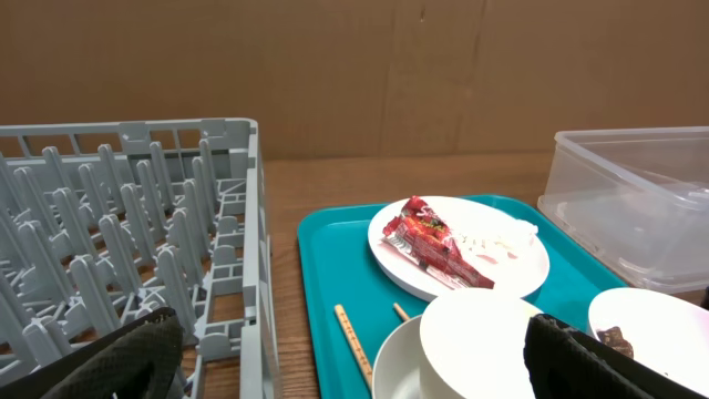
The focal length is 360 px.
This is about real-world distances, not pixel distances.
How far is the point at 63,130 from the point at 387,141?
0.450 m

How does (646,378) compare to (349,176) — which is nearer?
(646,378)

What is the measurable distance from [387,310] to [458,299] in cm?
12.9

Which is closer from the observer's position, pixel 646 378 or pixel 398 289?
pixel 646 378

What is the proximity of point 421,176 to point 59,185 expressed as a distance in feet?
1.558

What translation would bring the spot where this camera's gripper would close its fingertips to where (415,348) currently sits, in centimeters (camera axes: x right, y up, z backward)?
(4.2, -6.8, -15.1)

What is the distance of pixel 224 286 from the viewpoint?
0.324 meters

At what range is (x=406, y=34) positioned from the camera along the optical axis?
540 mm

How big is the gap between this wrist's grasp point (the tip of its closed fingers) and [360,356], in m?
0.199

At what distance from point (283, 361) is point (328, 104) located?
407 millimetres

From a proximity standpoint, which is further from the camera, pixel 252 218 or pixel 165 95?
pixel 165 95

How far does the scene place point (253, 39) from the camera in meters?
0.505

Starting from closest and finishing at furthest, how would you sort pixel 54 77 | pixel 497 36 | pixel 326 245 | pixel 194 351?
1. pixel 194 351
2. pixel 326 245
3. pixel 54 77
4. pixel 497 36

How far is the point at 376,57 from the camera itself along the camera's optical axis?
54.8 centimetres

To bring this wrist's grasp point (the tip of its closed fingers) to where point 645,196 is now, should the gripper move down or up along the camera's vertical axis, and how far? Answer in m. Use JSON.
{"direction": "up", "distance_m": 0.038}

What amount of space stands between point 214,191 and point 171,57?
21.6cm

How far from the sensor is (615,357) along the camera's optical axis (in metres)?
0.069

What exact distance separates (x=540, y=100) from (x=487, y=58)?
139mm

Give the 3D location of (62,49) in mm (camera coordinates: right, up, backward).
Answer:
(-388, 200, -471)

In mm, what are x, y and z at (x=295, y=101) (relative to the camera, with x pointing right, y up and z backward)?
(-94, 155, -561)

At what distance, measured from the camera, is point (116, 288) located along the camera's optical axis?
1.016 ft

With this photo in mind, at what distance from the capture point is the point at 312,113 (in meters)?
0.577

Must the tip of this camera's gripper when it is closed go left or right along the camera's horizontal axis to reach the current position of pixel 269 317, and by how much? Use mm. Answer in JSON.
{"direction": "left", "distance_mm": 57}

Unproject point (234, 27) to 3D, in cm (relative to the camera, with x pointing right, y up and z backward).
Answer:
(-16.7, 23.9, -49.3)

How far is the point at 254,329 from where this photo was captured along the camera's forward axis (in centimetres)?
17.7

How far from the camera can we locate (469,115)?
2.065 ft

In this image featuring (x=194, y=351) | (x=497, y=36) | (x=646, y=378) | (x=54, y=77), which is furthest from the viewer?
(x=497, y=36)
